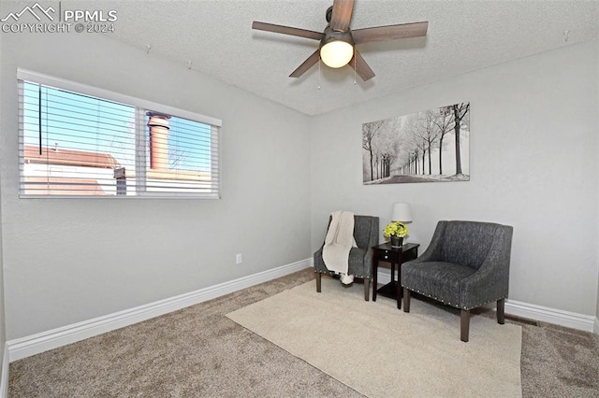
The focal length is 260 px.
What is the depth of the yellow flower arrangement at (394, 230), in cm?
295.0
